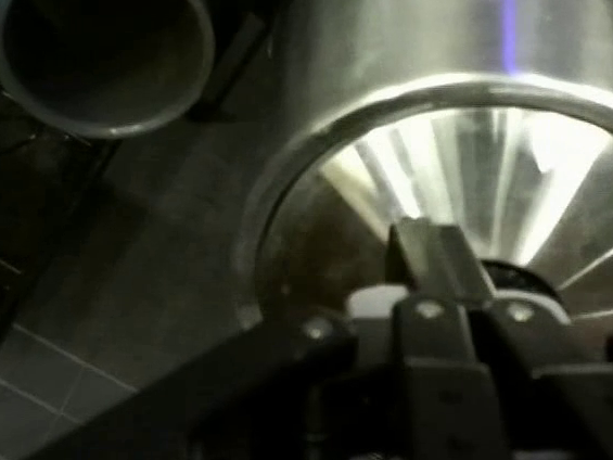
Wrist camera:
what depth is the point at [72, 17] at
25.5 centimeters.

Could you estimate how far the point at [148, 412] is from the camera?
10.1 centimeters.

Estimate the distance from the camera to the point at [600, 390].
10.0 centimeters.

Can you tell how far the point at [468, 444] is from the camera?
8.7 centimeters.

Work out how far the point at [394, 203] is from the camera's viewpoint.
17.4 centimeters.

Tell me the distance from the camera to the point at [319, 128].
17.2 centimeters.

